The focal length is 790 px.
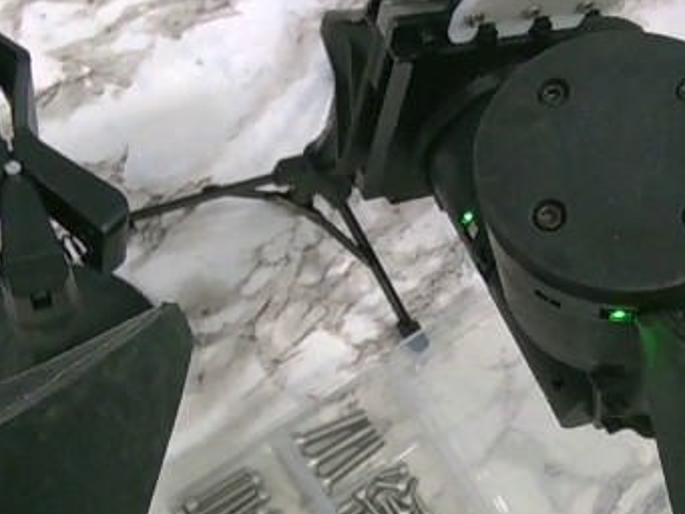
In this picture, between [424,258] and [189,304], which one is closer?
[189,304]

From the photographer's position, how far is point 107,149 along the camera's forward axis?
0.464 m

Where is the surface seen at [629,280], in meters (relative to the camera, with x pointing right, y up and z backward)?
(0.051, -0.004, -0.136)

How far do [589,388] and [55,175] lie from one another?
154 millimetres

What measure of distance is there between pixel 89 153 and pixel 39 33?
0.080 meters

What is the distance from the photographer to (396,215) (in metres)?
0.500

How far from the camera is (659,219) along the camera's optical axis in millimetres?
138

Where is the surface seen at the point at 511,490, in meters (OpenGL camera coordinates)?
(0.101, -0.140, -0.464)

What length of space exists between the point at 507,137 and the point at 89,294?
317 mm

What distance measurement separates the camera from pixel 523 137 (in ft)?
0.497

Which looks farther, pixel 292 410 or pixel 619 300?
pixel 292 410

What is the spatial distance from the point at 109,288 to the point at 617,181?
0.335 meters

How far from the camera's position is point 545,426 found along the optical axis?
48.2 cm

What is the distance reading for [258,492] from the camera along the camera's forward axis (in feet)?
1.391

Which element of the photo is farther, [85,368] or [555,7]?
[555,7]

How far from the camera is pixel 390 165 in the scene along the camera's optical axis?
267 mm

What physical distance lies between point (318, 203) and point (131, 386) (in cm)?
36.2

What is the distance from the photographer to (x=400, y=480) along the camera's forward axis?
44.6 cm

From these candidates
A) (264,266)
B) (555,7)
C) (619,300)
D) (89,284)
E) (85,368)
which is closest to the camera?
(85,368)

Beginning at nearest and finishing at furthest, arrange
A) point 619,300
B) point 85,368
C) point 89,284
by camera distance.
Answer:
point 85,368, point 619,300, point 89,284

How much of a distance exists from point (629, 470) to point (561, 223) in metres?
0.400

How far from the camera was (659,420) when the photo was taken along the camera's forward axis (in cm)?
13.3

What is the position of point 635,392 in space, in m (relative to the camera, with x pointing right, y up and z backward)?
(0.076, -0.035, -0.197)
